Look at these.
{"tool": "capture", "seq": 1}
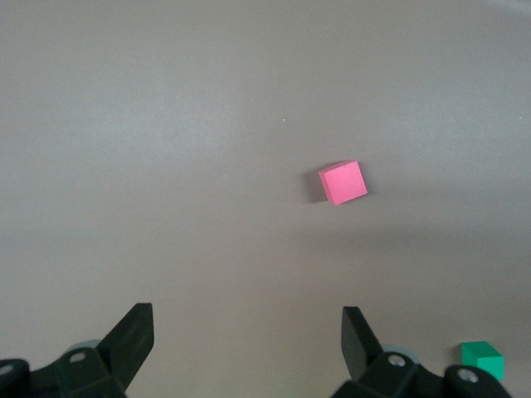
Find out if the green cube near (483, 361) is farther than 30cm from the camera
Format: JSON {"value": true}
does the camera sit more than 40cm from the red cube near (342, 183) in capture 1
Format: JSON {"value": true}
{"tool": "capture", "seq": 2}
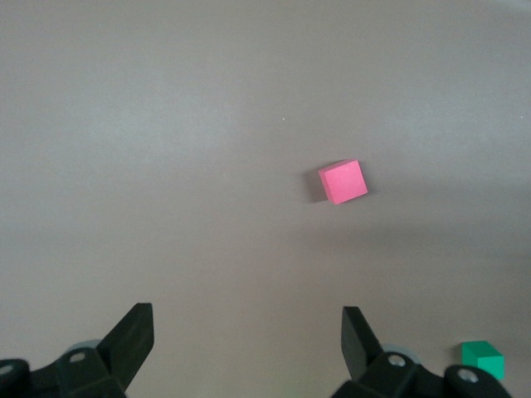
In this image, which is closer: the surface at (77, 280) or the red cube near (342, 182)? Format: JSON {"value": "red cube near (342, 182)"}
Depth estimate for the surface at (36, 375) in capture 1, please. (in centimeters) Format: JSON {"value_cm": 10.3}
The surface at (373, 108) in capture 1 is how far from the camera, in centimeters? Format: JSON {"value_cm": 58.3}
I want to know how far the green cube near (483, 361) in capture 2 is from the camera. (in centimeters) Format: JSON {"value_cm": 59.7}
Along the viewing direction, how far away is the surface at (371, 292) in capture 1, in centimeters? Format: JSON {"value_cm": 63.3}
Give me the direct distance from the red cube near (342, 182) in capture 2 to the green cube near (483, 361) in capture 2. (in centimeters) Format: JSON {"value_cm": 43.7}
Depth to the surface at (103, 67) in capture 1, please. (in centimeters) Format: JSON {"value_cm": 57.1}
